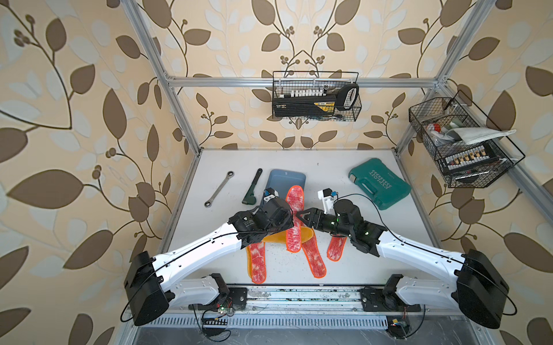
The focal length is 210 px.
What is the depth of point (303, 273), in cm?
81.7
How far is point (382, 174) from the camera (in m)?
1.050
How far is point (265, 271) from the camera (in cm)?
81.5
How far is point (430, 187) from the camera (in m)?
1.009
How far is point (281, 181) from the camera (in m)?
1.085
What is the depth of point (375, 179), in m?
1.035
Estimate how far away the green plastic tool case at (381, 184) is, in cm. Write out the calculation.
Real size: about 24.2 cm
Edge pixels: (363, 166), (399, 202)
Size in pixels = sqrt((399 - 363)^2 + (202 - 166)^2) = 51 px
Distance from the camera = focal length * real size / size in pixels = 210 * 24.2 / 51 = 99.6 cm
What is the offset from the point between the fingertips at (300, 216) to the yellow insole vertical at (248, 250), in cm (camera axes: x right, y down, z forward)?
-20.2, 15.7, 7.7
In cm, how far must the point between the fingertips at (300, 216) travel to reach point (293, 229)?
5.5
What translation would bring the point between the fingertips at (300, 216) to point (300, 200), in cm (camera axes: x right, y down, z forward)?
0.2, -5.5, 0.8
